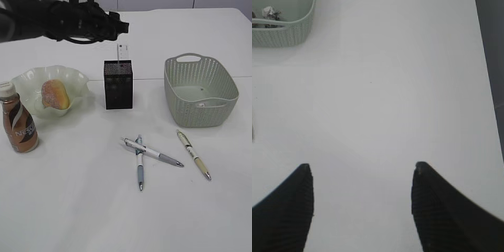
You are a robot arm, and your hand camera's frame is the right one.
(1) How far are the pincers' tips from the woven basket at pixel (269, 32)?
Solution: 12.1 in
